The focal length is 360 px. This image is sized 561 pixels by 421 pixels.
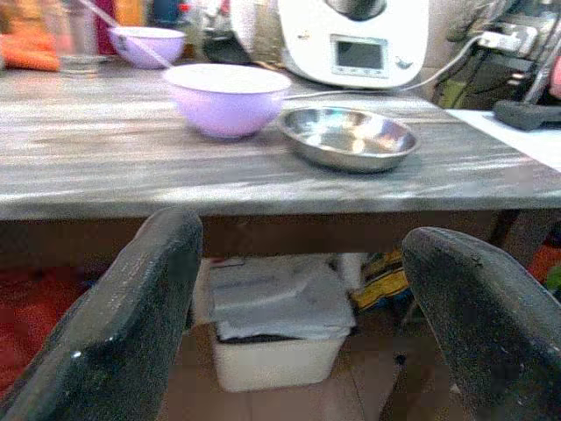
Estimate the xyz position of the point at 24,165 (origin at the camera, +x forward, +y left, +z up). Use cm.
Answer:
(31.3, 22.9, 3.8)

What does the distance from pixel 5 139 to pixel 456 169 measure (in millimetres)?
473

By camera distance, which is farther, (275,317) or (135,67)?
(275,317)

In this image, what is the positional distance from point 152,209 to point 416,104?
53.7 centimetres

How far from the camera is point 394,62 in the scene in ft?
2.22

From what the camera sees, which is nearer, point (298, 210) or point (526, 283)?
point (526, 283)

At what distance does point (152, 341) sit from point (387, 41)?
28.93 inches

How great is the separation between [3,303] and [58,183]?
0.33 m

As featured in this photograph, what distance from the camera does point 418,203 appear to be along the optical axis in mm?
337

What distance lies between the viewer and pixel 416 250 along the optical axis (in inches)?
3.86

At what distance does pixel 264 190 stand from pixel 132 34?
0.57m

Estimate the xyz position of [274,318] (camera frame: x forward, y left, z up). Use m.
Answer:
(0.778, 0.020, -0.241)

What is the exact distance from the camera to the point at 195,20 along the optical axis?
76.8 centimetres

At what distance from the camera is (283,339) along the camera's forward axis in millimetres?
785

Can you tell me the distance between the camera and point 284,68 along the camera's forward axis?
2.539 ft

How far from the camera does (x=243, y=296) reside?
0.81 metres

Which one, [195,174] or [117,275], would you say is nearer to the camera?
[117,275]

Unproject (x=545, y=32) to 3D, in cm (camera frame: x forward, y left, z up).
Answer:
(70.8, -52.0, 35.0)

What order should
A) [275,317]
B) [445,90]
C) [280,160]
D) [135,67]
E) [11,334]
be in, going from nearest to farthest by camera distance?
[280,160] < [11,334] < [135,67] < [275,317] < [445,90]

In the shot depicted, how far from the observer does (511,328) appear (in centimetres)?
6.3

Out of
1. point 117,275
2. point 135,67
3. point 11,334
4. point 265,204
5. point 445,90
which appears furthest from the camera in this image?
point 445,90

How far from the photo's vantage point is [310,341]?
31.74 inches

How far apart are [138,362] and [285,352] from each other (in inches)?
32.11
